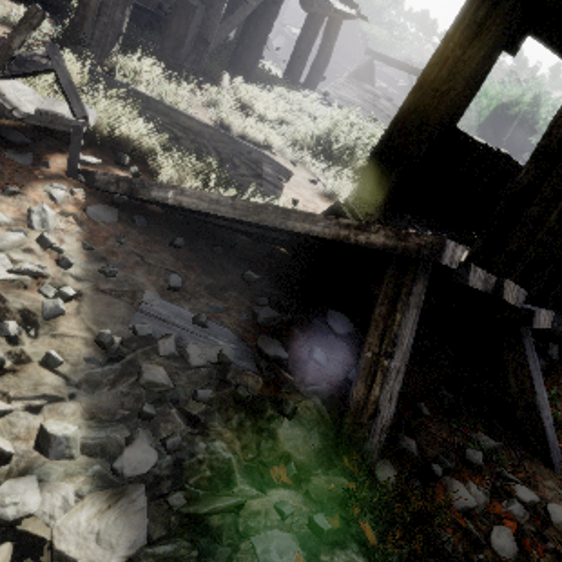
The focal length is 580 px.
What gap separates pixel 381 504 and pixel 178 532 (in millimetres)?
647

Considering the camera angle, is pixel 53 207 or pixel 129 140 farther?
pixel 129 140

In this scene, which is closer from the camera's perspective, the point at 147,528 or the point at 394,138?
the point at 147,528

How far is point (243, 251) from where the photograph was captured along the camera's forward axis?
345 centimetres

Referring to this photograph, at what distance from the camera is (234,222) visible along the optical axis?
2.98 metres

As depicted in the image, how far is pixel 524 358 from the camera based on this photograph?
2919mm

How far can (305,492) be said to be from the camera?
2.01 m

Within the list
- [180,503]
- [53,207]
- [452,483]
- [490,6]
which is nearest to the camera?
[180,503]

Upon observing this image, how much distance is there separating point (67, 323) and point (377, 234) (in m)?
1.22

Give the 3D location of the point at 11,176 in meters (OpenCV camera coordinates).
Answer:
(-1.29, -0.52, 3.00)

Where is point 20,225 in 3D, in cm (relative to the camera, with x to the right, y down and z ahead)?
(-112, -25, 269)

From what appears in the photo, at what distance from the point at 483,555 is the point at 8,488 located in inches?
59.9

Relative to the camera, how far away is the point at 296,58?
1425 centimetres

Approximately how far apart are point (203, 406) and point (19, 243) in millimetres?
1086

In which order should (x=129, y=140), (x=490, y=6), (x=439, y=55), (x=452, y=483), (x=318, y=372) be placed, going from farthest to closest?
(x=439, y=55), (x=490, y=6), (x=129, y=140), (x=318, y=372), (x=452, y=483)

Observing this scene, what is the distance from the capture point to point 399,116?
6999 mm

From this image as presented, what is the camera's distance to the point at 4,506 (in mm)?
1573

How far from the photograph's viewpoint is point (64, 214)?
2.91 meters

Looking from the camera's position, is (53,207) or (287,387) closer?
(287,387)

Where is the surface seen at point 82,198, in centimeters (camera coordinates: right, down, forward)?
(-100, -43, 310)

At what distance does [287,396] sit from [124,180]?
1.47 meters

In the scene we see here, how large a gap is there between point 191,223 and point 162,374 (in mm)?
1511

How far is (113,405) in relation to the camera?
6.80 ft
